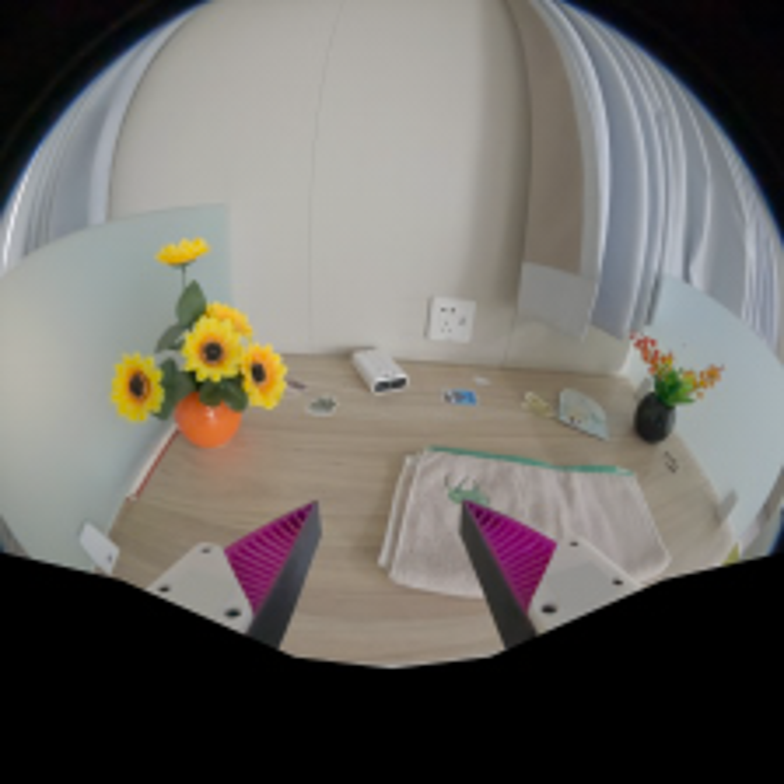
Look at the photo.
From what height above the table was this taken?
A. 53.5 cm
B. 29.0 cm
B.
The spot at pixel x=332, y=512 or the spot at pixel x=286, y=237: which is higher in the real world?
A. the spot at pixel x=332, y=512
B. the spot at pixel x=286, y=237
B.
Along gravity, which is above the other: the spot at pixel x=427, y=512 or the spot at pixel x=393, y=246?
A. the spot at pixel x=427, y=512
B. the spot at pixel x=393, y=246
B.
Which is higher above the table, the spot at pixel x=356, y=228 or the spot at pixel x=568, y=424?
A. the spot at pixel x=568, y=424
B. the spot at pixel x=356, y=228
B.
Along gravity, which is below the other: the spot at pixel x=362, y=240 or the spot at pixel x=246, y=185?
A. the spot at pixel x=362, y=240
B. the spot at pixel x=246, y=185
A.
